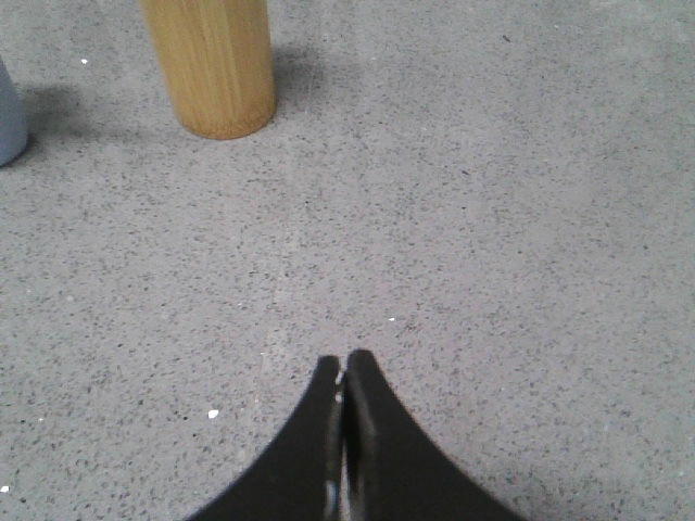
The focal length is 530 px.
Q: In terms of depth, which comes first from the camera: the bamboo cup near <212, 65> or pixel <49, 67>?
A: bamboo cup near <212, 65>
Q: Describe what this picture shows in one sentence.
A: A dark gripper points over a speckled gray surface, with the lower part of a tan, wood-colored cylindrical object near the top and part of a bluish-gray object at the left edge.
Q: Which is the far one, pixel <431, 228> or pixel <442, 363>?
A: pixel <431, 228>
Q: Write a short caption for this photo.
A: Gripper over a speckled gray surface
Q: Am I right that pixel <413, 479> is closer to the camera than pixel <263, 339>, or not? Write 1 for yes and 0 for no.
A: 1
